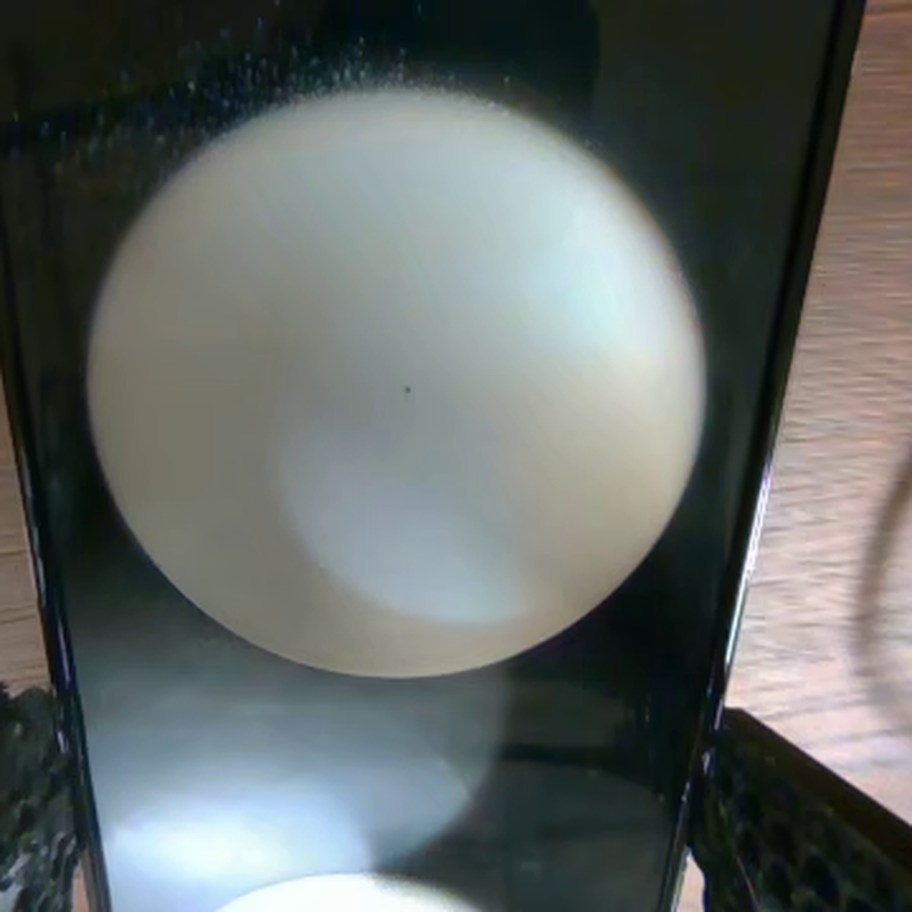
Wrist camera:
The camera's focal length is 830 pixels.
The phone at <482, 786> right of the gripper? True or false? True
